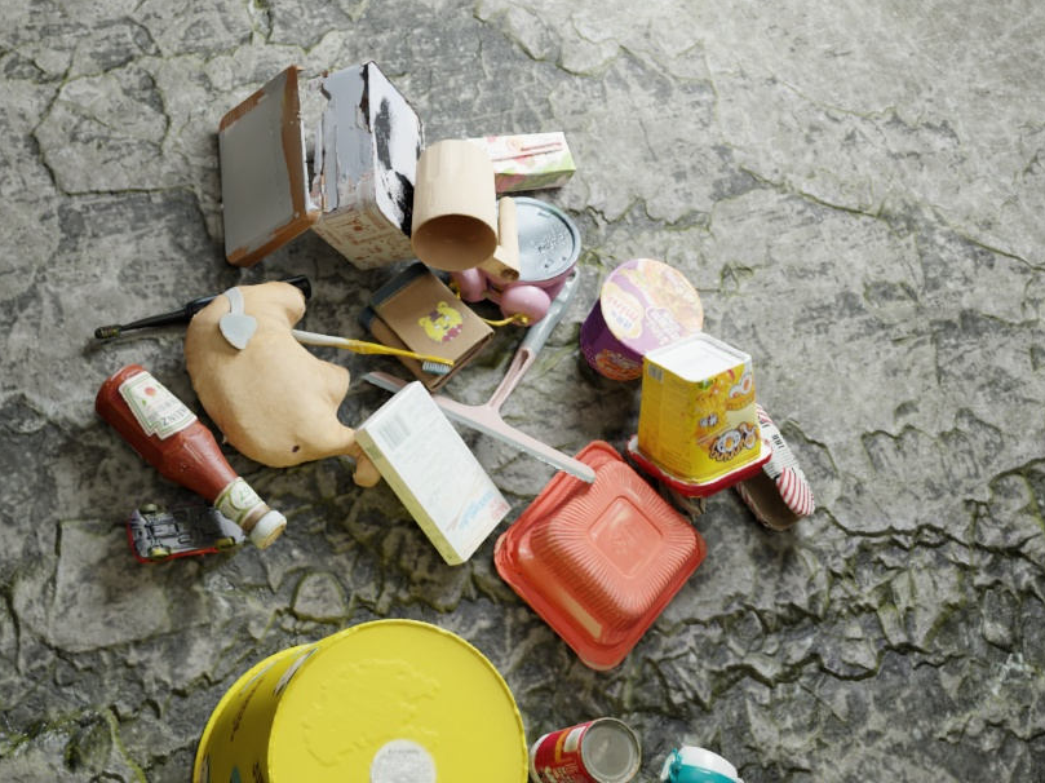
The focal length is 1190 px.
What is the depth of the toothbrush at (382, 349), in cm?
114.7
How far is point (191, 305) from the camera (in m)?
1.135
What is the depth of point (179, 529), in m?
1.039
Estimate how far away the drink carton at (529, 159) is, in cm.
130.9
